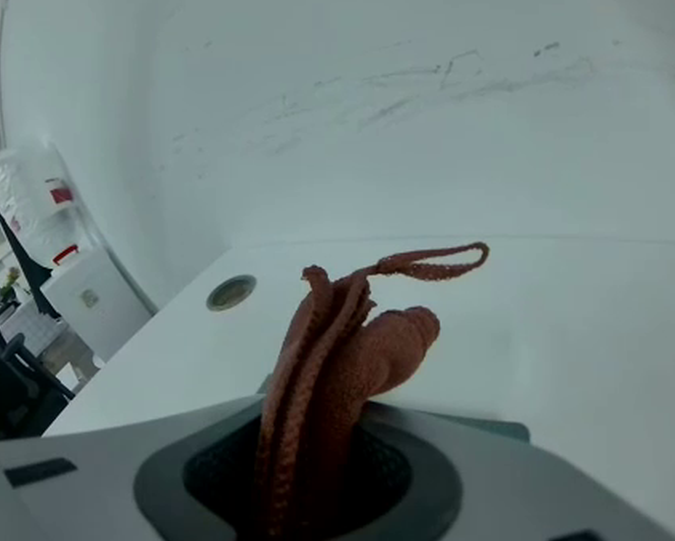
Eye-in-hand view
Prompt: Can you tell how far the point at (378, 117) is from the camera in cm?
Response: The point at (378, 117) sits about 21.0 centimetres away.

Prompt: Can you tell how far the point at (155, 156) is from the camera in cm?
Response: The point at (155, 156) sits about 33.6 centimetres away.

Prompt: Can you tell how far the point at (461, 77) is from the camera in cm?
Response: The point at (461, 77) sits about 16.5 centimetres away.

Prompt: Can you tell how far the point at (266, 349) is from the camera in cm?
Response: The point at (266, 349) sits about 18.8 centimetres away.

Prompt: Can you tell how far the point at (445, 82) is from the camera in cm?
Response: The point at (445, 82) sits about 17.2 centimetres away.

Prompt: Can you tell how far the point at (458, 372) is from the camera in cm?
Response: The point at (458, 372) sits about 13.3 centimetres away.

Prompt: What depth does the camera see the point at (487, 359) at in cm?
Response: 13.4 centimetres from the camera.

